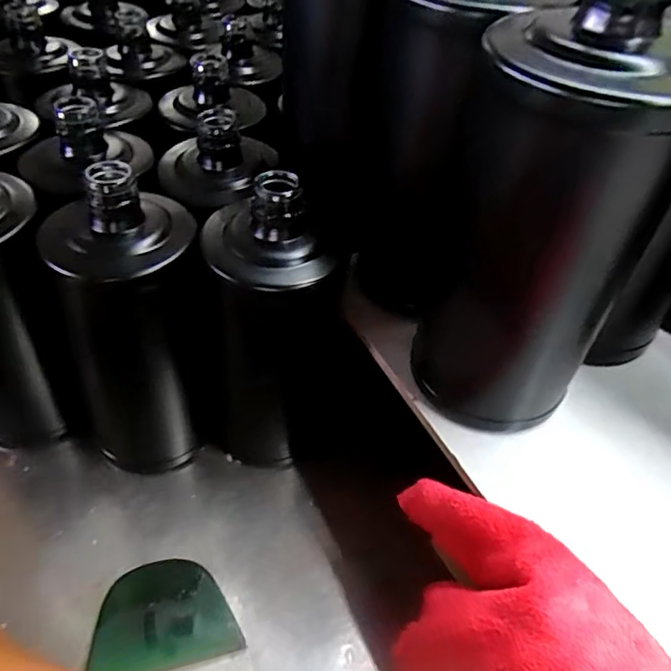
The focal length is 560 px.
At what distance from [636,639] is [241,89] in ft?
1.38

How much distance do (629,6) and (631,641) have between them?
0.665ft

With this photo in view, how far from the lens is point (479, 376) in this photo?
0.896 ft

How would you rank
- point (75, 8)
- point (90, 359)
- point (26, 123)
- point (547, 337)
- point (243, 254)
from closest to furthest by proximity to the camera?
point (547, 337) < point (243, 254) < point (26, 123) < point (90, 359) < point (75, 8)

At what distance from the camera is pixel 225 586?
32.8 centimetres

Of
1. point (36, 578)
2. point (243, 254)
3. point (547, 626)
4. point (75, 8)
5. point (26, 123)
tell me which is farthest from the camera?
point (75, 8)

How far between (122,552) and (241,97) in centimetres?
34.1

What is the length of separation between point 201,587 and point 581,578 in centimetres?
20.8

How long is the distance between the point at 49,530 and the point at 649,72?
0.38m

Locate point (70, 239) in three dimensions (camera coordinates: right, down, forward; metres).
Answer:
(-0.132, -0.048, 0.272)

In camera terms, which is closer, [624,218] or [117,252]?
[624,218]

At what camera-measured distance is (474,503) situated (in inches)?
10.17

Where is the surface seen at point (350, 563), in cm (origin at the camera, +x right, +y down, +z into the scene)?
(0.9, 14.1, 35.1)

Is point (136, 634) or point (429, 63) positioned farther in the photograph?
point (136, 634)

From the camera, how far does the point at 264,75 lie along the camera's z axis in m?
0.46

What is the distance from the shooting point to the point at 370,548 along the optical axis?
354 millimetres

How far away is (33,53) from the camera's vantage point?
0.43 meters

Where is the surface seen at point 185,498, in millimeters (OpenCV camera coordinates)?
(-98, 105, 361)

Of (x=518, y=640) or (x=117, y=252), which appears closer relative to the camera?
(x=518, y=640)

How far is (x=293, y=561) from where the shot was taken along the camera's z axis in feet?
1.14

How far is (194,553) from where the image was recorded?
1.106 ft

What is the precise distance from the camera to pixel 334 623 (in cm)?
32.5

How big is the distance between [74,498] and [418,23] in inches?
13.25
